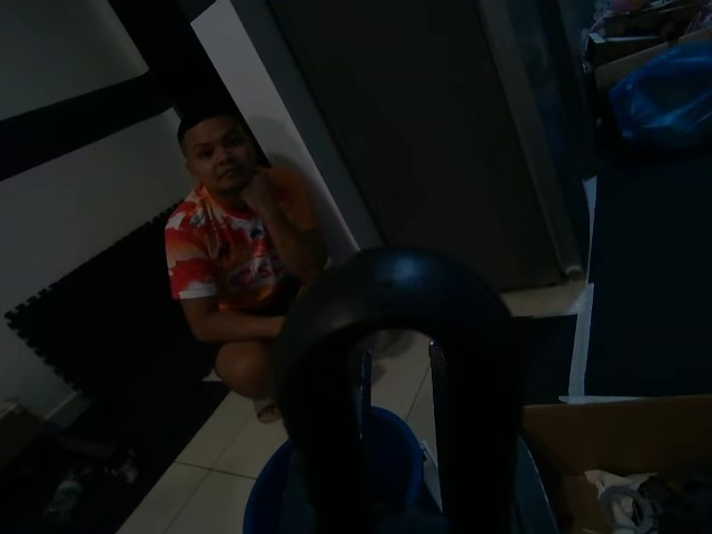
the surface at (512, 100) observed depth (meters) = 1.03
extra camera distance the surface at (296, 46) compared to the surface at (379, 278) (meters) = 1.13
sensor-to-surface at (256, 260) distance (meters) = 1.26
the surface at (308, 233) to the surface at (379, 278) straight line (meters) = 1.23
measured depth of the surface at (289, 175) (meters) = 1.27
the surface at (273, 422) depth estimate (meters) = 1.35
